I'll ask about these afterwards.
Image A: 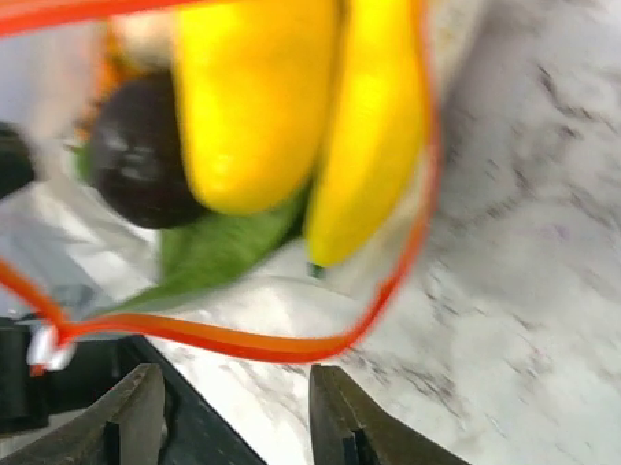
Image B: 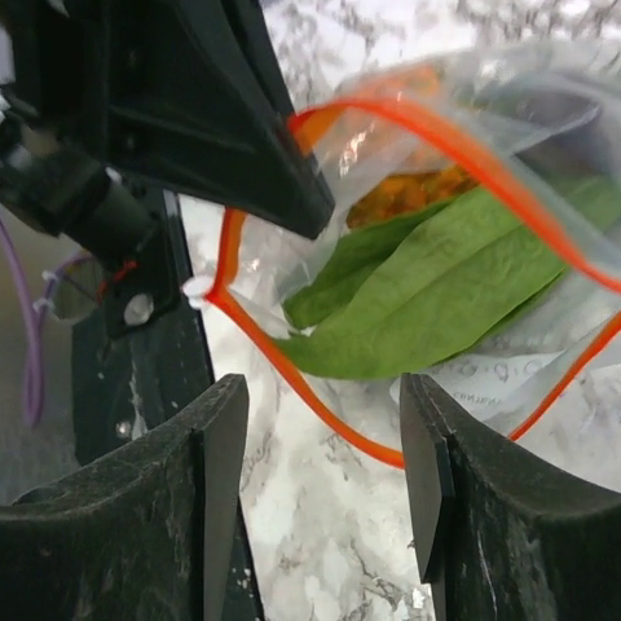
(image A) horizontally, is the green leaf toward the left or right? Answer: left
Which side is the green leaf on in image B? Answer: right
